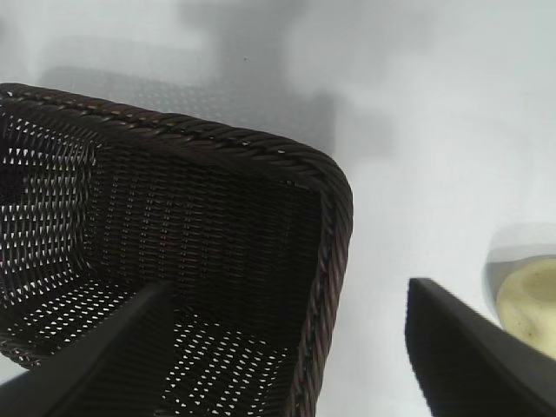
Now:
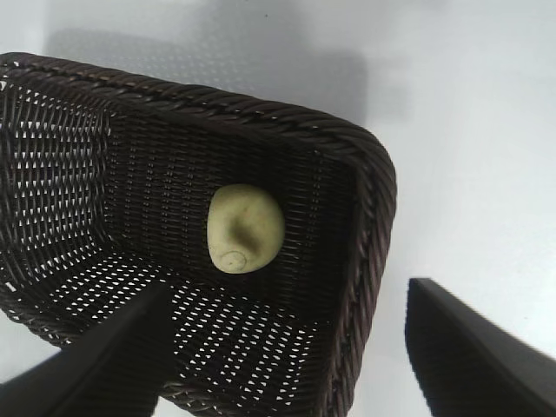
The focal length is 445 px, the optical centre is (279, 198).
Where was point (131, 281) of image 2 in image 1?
[106, 307]
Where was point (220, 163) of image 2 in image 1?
[198, 192]
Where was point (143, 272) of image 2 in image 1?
[119, 298]
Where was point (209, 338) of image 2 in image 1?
[180, 362]
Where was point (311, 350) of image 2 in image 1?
[279, 374]
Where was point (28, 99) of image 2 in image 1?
[18, 127]
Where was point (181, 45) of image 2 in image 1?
[166, 83]
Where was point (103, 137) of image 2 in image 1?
[88, 167]
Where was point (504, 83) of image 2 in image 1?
[455, 122]
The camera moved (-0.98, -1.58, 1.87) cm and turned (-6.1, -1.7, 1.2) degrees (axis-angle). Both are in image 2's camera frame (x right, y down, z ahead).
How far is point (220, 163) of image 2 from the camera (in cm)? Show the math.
In image 1: (198, 192)
Lens distortion: small
Without the rotation = (198, 192) rotated by (6.1, 1.7, -1.2) degrees = (210, 146)
Parallax in y = 146 - 163 = -17 px
Pixels from centre = 146 - 198 = -52 px
Depth = (focal length * move down - pixels from centre * move ahead) / parallax = (445 * (-1.58) - (-52) * 1.87) / (-17) = (-703.1 - (-97.24)) / (-17) = -605.86 / (-17) = 35.6 cm
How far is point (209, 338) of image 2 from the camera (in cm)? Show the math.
In image 1: (180, 362)
Lens distortion: small
Without the rotation = (180, 362) rotated by (6.1, 1.7, -1.2) degrees = (200, 311)
Parallax in y = 311 - 338 = -27 px
Pixels from centre = 311 - 198 = 113 px
Depth = (focal length * move down - pixels from centre * move ahead) / parallax = (445 * (-1.58) - 113 * 1.87) / (-27) = (-703.1 - 211.31) / (-27) = -914.41 / (-27) = 33.9 cm
